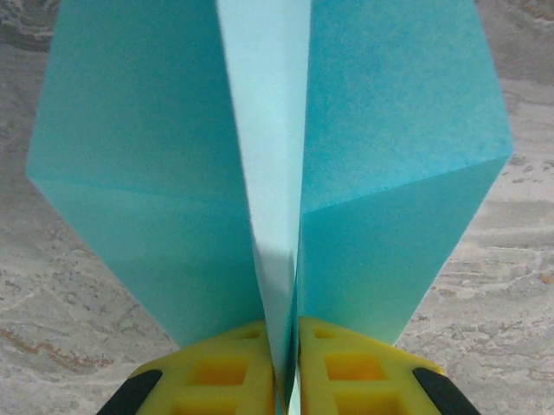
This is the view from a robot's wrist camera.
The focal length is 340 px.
Operator: Give me the in-plane correction for aiming the gripper at the paper plane @ (389, 130). A rough figure will do. Use a full sentence.
Robot: To center the paper plane @ (389, 130) on the tool axis, the gripper moves 1 in to the right and 2 in up.
